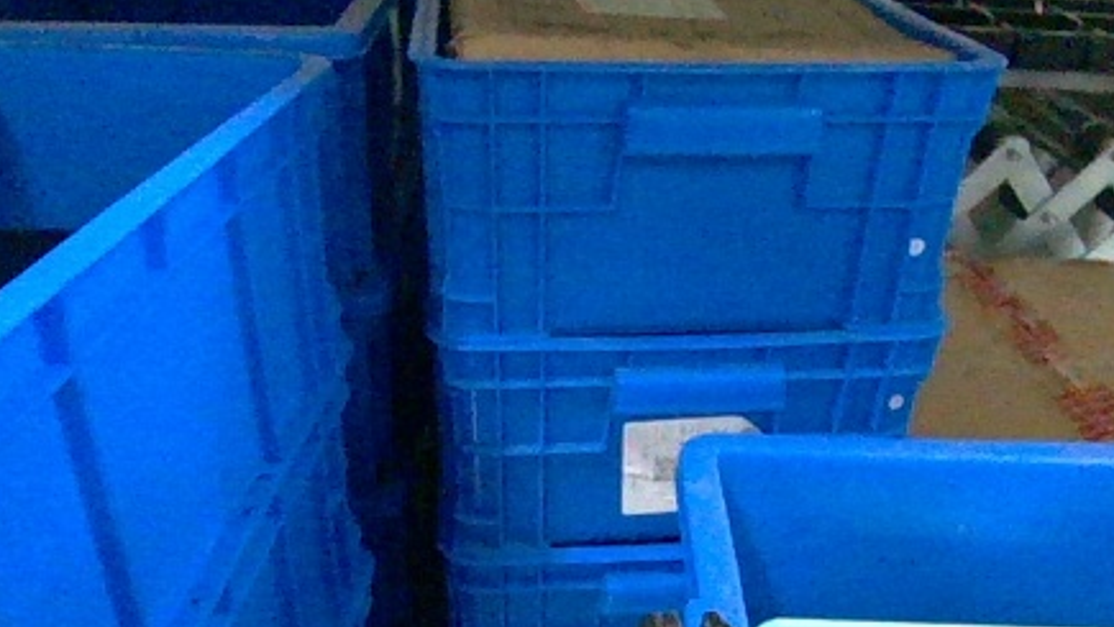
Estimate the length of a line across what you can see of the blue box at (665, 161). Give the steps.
Real size ≈ 29.9 cm
Edges: (426, 151), (961, 174)
Size in pixels = √((961 - 426)² + (174 - 151)²) = 535 px
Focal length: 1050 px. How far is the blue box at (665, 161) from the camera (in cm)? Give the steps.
Depth = focal length · real size / size in pixels = 1050 · 29.9 / 535 = 58.7 cm
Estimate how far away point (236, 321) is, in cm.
42.2
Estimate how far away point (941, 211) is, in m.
0.602
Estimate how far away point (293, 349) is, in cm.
49.5
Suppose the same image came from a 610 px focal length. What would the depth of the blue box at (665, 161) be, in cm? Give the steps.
Depth = focal length · real size / size in pixels = 610 · 29.9 / 535 = 34.1 cm
